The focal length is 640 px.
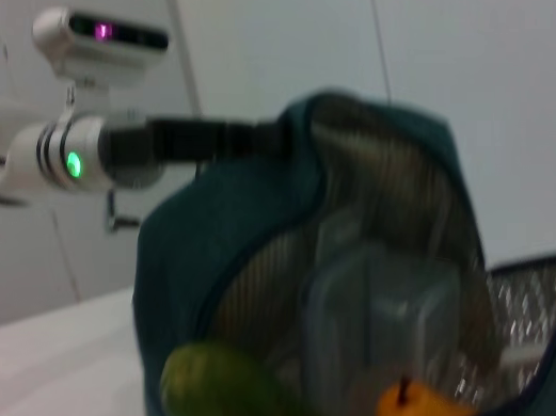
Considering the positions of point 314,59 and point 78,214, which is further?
point 78,214

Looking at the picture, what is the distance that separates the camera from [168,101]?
136.1 centimetres

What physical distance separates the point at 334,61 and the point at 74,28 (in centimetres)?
45.7

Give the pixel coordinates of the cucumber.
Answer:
(225, 409)

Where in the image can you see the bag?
[205,248]

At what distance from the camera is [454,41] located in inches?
25.41

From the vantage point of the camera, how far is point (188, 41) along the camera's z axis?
1310mm

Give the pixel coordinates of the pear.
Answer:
(418, 413)

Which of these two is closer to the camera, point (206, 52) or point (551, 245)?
point (551, 245)

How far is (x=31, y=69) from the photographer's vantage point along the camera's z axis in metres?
1.270

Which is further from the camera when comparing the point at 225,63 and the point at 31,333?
the point at 225,63

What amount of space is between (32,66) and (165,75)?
25.6cm

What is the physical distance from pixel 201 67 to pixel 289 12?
42.7 cm

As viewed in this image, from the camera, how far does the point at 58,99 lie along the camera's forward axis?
4.252 feet

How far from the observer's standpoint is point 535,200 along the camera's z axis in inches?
24.60

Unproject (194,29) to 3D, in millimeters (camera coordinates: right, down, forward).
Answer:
(-161, -346, 1257)

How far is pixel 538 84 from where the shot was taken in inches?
22.85

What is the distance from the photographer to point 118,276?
1.406m

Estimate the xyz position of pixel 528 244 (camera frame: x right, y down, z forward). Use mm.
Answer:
(252, 37, 650)

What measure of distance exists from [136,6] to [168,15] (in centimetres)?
6.4
